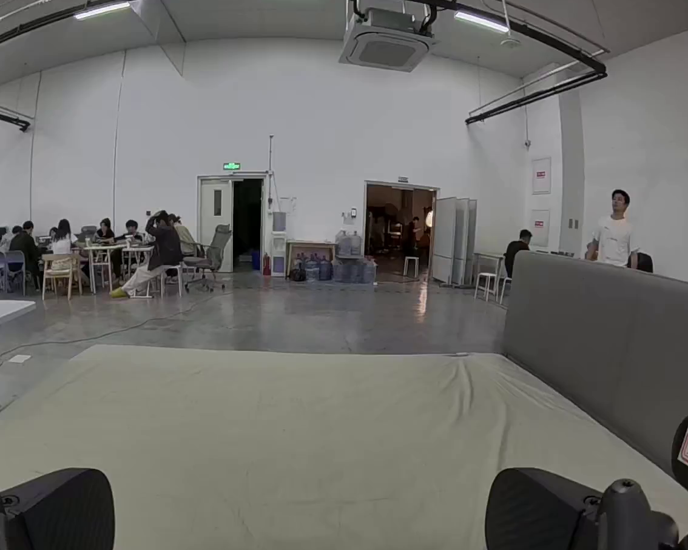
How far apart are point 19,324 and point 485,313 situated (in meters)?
6.28

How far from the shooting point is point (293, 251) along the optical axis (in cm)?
690.1

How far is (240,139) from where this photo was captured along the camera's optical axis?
6.78 metres

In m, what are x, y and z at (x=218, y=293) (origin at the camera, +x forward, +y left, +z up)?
(5.120, 1.941, -0.278)

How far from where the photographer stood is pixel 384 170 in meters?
7.43

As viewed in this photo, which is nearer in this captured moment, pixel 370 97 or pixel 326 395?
pixel 326 395

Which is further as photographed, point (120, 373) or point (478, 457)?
point (120, 373)

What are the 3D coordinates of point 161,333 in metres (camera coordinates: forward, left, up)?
(3.102, 1.830, -0.576)

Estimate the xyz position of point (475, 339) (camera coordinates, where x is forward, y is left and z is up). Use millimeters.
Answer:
(3738, -1508, -702)

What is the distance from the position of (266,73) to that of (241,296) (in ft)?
16.43

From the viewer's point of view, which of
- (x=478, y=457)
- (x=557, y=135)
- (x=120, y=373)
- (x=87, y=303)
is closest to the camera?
(x=478, y=457)

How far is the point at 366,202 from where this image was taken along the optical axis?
24.910 feet

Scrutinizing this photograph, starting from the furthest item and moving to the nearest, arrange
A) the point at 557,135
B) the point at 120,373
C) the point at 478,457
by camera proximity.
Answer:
the point at 557,135 → the point at 120,373 → the point at 478,457

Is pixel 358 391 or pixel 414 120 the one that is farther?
pixel 414 120

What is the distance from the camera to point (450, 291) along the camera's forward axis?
6565 millimetres

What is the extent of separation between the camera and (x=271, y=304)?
473.2 cm

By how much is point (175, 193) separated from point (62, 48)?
4.67m

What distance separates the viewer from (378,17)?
10.846ft

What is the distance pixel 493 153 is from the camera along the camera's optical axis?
7.82m

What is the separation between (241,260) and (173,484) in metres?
7.30

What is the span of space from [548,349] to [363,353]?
2.01m

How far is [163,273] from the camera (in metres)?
4.62

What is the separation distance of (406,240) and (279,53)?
527.0 centimetres
